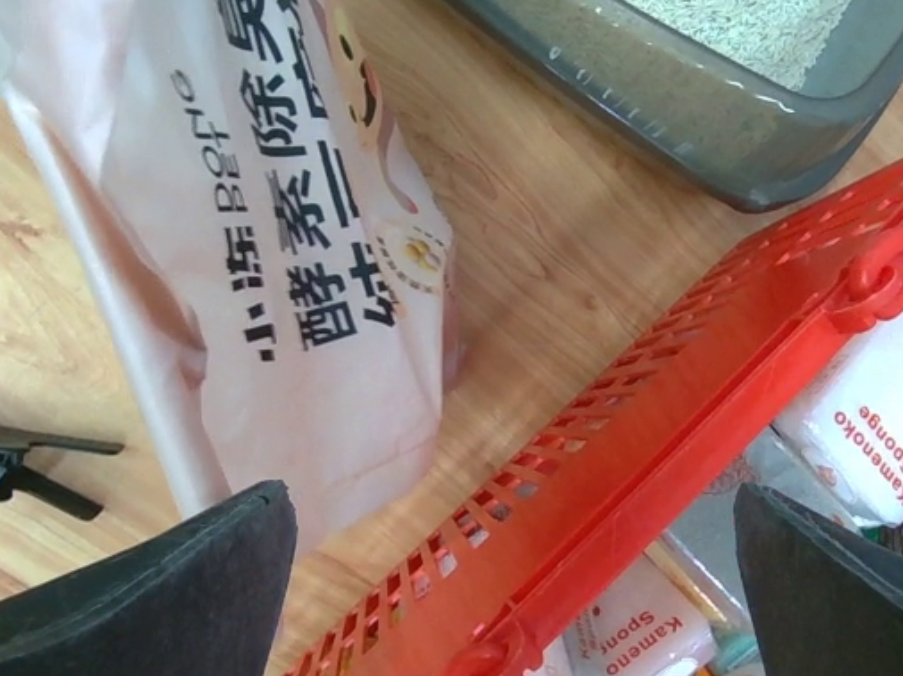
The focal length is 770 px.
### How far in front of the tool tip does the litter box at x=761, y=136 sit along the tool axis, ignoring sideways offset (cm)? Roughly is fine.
That'd be 25cm.

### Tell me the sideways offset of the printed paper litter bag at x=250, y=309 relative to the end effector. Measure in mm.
Best guess: 65mm left.

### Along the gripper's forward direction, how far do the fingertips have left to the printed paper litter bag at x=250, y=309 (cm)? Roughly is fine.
Approximately 7cm.

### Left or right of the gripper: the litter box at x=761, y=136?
Right.

